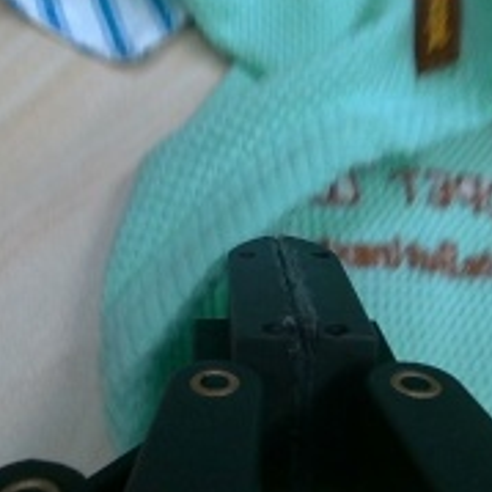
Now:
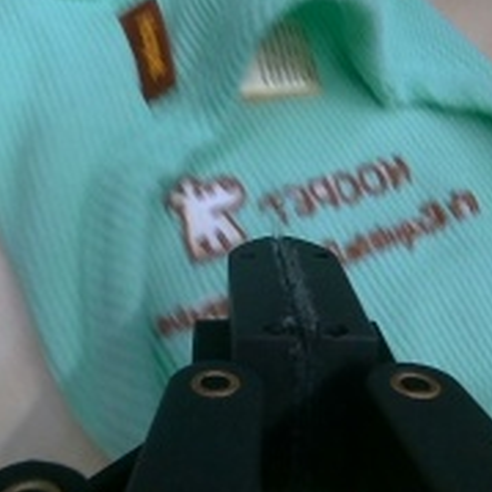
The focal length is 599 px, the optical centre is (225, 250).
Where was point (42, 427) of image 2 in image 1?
hidden
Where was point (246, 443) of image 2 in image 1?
on the gripper
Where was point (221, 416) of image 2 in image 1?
on the gripper
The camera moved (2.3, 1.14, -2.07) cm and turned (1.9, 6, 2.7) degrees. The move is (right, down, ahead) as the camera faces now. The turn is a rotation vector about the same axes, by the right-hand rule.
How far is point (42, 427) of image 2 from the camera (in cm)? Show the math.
Same point in image 1: hidden, so can't triangulate
Depth by eye ~ 13.1 cm
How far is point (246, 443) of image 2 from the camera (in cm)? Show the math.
Same point in image 1: it moves with the camera, so can't triangulate
Depth by eye ~ 5.8 cm
